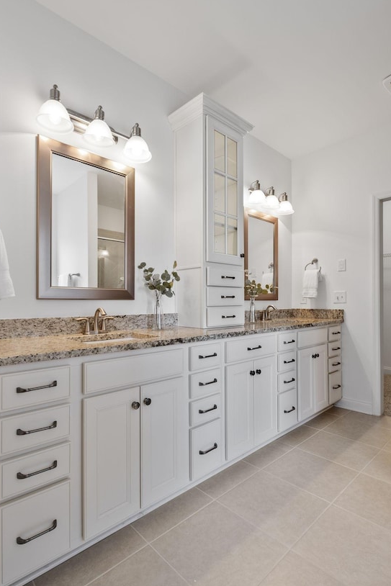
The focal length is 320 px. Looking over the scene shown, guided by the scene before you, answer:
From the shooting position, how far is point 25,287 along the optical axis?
5.54 feet

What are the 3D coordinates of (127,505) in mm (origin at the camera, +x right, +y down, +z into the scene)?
(-311, 962, 1435)

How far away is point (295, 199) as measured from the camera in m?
3.71

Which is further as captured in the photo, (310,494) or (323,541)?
(310,494)

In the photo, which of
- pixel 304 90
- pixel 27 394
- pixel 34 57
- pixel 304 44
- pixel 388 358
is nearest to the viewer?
pixel 27 394

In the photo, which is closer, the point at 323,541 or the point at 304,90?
the point at 323,541

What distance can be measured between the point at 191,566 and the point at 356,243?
2983 millimetres

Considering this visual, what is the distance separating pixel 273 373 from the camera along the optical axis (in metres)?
2.34

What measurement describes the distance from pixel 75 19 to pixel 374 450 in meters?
3.42

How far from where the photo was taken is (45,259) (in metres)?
1.75

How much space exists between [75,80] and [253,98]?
145cm

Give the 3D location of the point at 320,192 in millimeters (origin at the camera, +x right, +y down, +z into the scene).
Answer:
(1323, -1067, 3509)

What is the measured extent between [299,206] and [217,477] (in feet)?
9.48

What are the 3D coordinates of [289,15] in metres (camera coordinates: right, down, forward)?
(0.55, -1.62, 1.94)

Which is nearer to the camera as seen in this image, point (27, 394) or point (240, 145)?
point (27, 394)

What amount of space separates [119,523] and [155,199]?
6.46ft

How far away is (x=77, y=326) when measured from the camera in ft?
6.11

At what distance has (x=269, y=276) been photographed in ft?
11.0

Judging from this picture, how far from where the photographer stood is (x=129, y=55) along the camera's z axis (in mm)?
2215

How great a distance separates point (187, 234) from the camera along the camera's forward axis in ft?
7.86

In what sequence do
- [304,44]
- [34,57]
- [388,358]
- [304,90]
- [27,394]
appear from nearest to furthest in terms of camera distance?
[27,394], [34,57], [304,44], [304,90], [388,358]

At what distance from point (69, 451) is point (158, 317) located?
110 centimetres

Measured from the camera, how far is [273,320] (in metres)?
3.22
